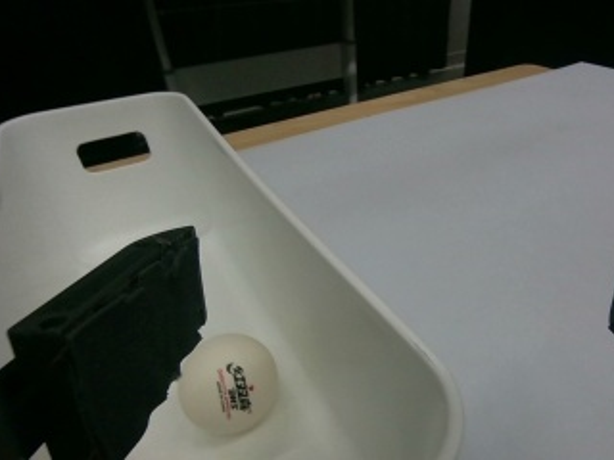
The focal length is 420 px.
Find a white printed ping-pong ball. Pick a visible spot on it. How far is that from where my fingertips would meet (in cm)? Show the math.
Where the fingertips would meet: pixel (404, 257), depth ≈ 11.4 cm
White printed ping-pong ball: pixel (229, 380), depth ≈ 16.4 cm
Forward = object depth - fingertip depth = 16.4 - 11.4 = 5.0 cm
Right of the fingertips ≈ -6.5 cm
Down from the fingertips ≈ 5.2 cm
Total distance = √(forward² + right² + down²) = √(5.0² + (-6.5)² + 5.2²) = 9.7 cm
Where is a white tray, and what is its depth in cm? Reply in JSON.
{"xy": [390, 386], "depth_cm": 12.0}
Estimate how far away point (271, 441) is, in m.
0.18
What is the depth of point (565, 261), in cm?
27.0
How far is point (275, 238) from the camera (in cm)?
17.1
